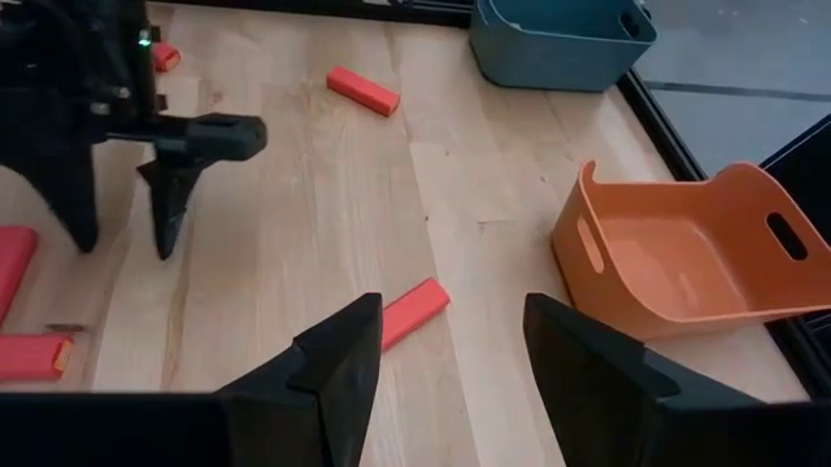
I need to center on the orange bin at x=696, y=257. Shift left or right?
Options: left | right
right

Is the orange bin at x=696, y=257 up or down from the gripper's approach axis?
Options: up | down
down

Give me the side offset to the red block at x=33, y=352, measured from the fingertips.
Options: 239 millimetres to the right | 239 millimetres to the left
239 millimetres to the left

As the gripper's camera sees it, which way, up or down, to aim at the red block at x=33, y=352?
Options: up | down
down

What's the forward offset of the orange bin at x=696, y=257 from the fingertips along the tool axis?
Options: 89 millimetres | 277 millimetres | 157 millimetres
277 millimetres

